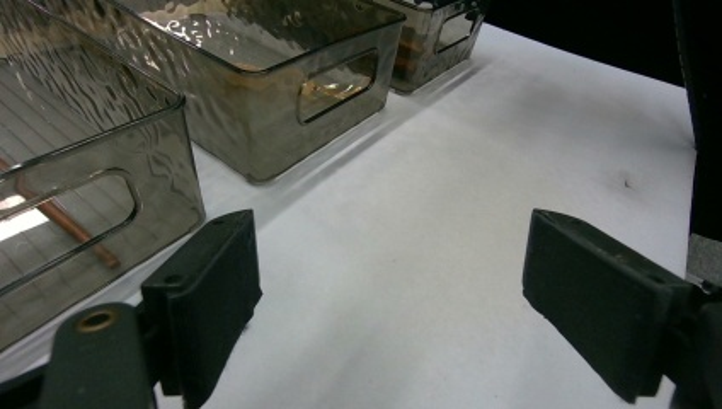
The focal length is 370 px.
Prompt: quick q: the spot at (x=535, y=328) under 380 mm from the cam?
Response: Yep

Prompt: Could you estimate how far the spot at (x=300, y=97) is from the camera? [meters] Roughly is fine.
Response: Around 0.22 m

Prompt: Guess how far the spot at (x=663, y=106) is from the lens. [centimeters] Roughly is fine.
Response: Around 41 cm

